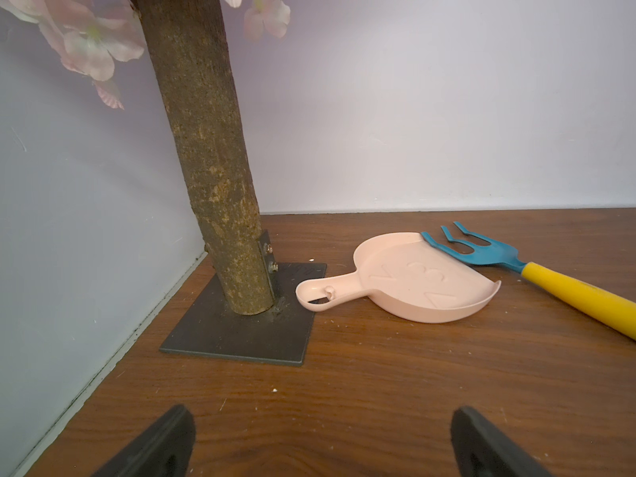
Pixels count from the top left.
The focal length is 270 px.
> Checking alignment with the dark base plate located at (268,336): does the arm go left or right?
Should be left.
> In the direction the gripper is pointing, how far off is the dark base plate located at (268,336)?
141mm more.
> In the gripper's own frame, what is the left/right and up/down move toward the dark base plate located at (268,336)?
It's 49mm left and 94mm down in the gripper's frame.
